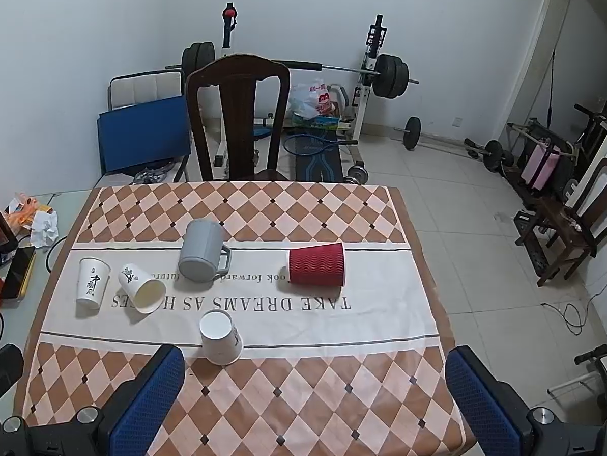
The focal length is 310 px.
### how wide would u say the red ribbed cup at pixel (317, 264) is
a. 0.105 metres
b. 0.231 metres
a. 0.105 metres

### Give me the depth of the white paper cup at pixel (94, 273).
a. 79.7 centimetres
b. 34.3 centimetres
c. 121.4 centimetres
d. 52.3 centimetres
d. 52.3 centimetres

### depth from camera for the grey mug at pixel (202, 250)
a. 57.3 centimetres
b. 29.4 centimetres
a. 57.3 centimetres

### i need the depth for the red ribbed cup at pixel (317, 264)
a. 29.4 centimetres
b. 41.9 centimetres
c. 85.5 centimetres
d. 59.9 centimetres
d. 59.9 centimetres

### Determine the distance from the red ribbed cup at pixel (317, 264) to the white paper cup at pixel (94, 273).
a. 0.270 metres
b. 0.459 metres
b. 0.459 metres

